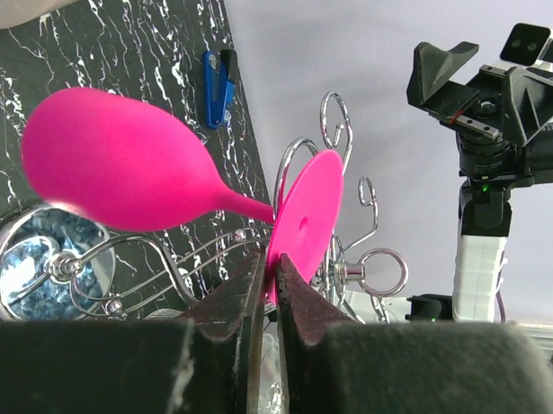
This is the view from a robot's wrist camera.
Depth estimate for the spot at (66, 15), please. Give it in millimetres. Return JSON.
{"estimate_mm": 417}

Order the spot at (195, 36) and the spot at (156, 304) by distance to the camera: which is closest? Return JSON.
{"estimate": "spot at (156, 304)"}

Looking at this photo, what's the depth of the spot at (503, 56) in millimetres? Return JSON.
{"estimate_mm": 426}

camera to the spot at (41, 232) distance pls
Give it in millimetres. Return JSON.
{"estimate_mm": 358}

